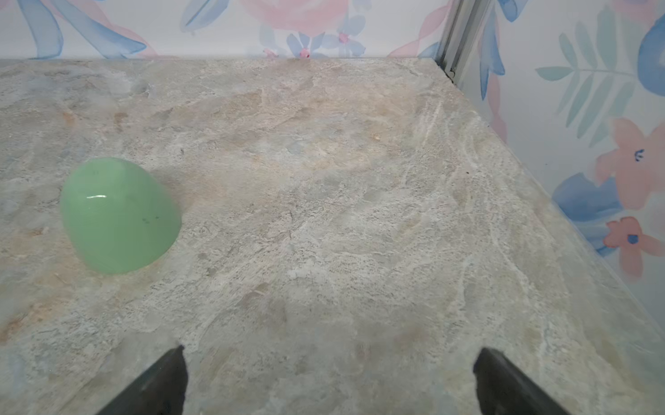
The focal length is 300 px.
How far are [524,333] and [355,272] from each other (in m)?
0.113

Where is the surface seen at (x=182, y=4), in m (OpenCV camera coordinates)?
(-0.178, -0.226, 0.353)

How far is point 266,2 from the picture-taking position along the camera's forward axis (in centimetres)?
36.6

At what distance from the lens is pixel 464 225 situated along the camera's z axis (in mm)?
240

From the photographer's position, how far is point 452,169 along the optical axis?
281 mm

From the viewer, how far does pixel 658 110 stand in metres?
0.224

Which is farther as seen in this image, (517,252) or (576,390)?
(517,252)

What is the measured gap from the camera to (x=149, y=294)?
18.7 centimetres

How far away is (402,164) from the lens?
278mm

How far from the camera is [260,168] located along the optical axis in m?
0.260

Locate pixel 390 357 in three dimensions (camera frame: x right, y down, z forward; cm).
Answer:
(3.4, 8.0, 17.7)

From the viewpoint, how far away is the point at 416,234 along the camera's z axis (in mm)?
231

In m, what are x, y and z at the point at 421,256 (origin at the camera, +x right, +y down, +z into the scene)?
(0.064, 0.033, 0.219)

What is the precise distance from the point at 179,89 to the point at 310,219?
21.4 cm

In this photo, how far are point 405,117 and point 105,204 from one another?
0.275 m

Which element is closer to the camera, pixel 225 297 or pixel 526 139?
pixel 225 297

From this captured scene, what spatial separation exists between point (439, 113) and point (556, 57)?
0.123 metres

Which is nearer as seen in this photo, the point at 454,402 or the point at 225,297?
the point at 454,402

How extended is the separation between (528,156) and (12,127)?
1.678 feet

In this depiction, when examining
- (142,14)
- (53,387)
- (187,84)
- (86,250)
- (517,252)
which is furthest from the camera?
(142,14)

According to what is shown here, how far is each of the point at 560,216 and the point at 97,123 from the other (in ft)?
1.378

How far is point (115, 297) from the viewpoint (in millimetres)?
185

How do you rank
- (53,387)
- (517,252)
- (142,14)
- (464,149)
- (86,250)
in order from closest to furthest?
(53,387) → (86,250) → (517,252) → (464,149) → (142,14)
